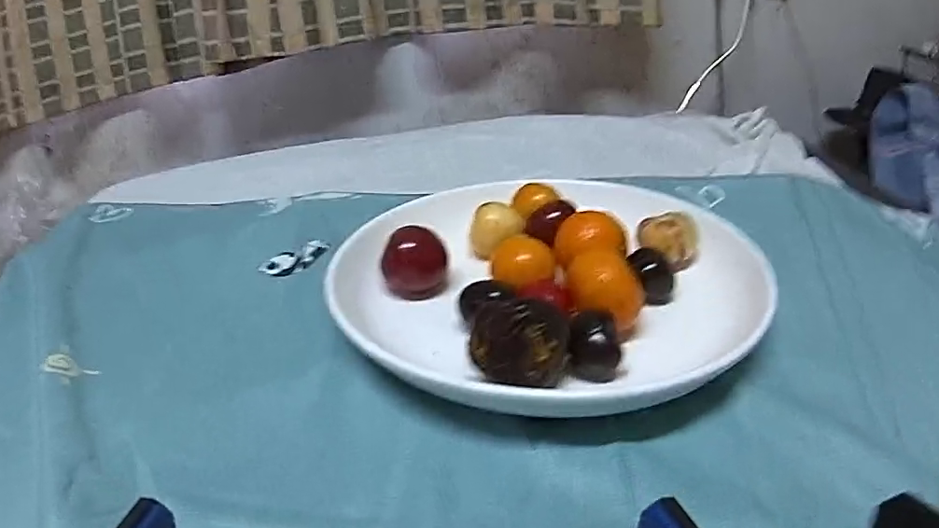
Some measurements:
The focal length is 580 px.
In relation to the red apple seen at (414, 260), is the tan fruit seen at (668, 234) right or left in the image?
right
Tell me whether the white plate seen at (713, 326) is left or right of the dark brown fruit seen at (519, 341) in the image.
right
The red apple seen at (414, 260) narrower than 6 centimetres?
yep
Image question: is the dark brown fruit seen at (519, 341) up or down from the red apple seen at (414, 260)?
down
